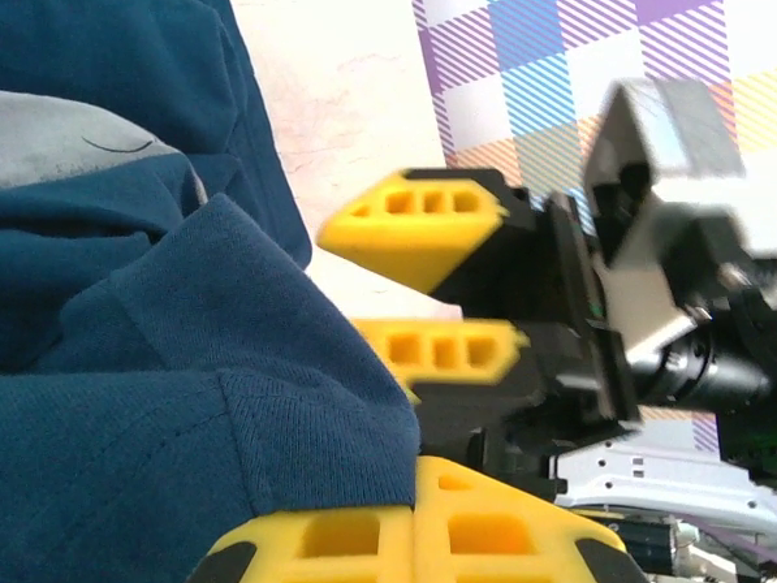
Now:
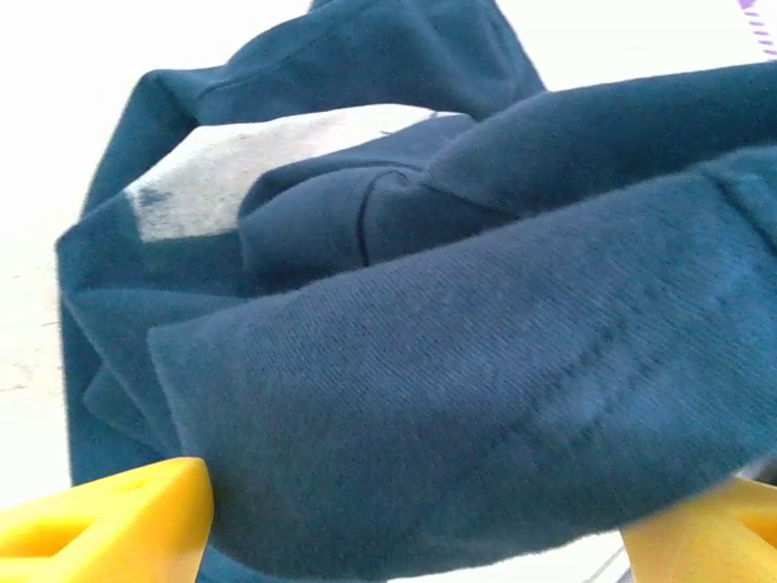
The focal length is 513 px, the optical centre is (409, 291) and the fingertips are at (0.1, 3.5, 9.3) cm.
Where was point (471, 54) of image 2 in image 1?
[201, 75]
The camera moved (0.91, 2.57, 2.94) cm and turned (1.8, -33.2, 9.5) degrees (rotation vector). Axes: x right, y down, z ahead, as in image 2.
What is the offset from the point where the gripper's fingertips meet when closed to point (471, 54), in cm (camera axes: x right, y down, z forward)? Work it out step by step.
Same point in image 1: (201, 75)
Lens distortion: small
With the camera's turn undone = (201, 75) rotated by (-1.8, 33.2, -9.5) degrees = (480, 119)
Disparity in y = 119 - 54 = 65 px
Pixels from centre = 119 - 291 = -172 px
Depth = (focal length * move down - pixels from centre * move ahead) / disparity = (513 * 2.57 - (-172) * 2.94) / 65 = (1318.41 - (-505.68)) / 65 = 1824.09 / 65 = 28.1 cm
Right of the camera: about 3.5 cm
Down from the camera: about -13.2 cm
From the fingertips = (right, down, depth) - fingertips = (3.5, -13.2, 28.1) - (0.1, 3.5, 9.3) = (3.4, -16.7, 18.8) cm
Between the fingers? no
